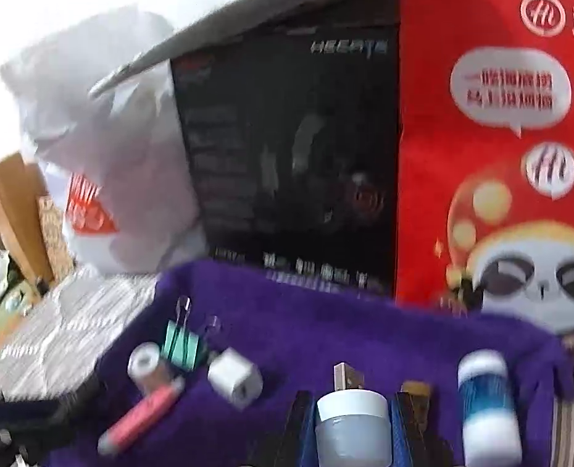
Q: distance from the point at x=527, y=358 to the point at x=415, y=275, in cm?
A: around 10.8 centimetres
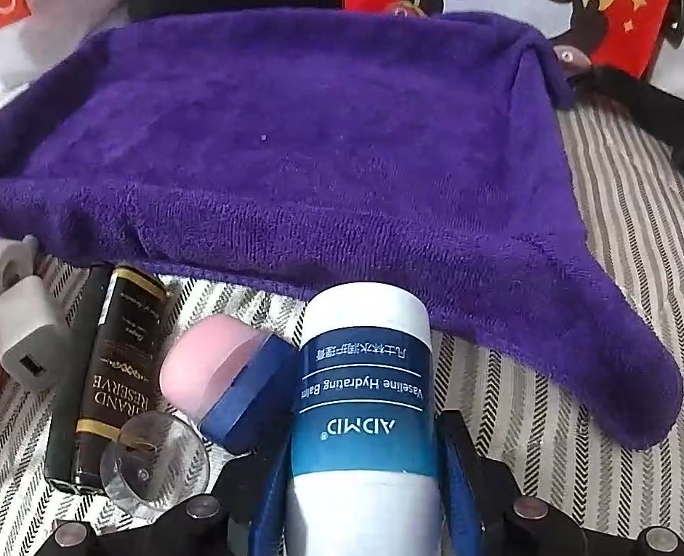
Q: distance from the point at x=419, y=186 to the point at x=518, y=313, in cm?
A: around 8.3 centimetres
